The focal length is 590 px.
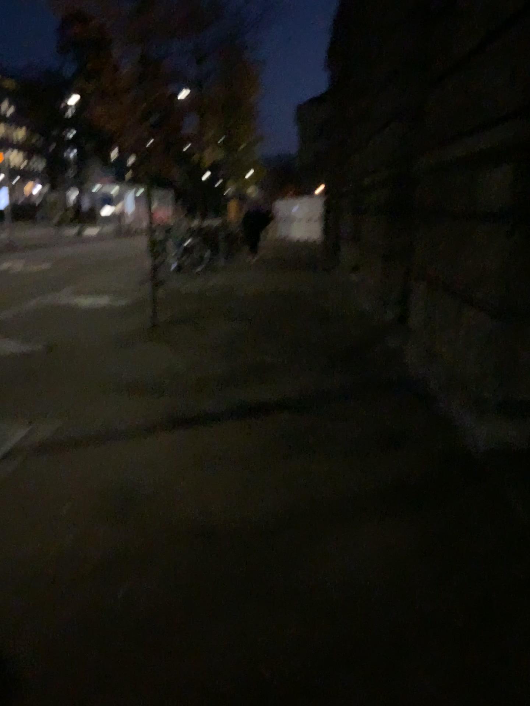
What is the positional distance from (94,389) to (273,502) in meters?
2.20

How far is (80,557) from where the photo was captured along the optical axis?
229cm

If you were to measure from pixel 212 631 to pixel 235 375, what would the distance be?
300cm

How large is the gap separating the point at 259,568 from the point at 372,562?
44 cm

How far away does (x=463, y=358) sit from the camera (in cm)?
371

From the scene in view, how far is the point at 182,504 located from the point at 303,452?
869 millimetres

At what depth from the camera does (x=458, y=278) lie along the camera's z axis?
12.8ft

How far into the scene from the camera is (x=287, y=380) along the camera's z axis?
4668 millimetres

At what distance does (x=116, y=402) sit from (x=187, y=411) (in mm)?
547

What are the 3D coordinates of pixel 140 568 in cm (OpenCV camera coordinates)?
(-46, 84, 222)

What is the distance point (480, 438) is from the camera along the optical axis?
11.2ft

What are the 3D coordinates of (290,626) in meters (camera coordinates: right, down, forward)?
(0.08, 0.91, 1.92)

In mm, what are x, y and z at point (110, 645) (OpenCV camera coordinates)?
(-473, 925, 1823)

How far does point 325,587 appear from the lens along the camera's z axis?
2127mm

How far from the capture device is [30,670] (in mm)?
1723

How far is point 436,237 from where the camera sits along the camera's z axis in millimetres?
4531

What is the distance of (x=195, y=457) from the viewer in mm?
3221
